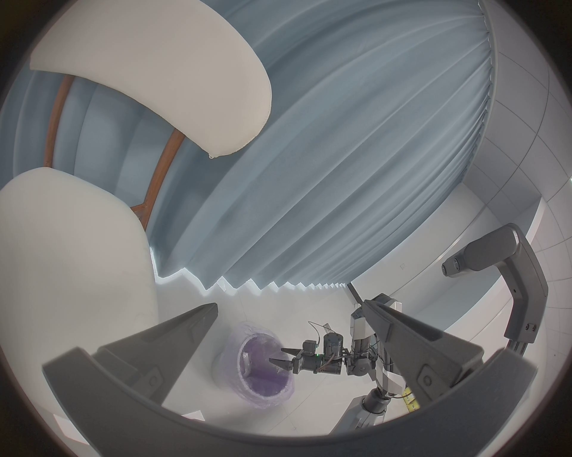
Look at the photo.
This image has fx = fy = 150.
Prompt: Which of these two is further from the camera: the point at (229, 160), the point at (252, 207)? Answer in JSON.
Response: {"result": "point at (252, 207)"}

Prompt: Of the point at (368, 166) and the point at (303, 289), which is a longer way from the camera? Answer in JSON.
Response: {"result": "point at (303, 289)"}

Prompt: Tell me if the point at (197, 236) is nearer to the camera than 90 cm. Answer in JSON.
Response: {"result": true}

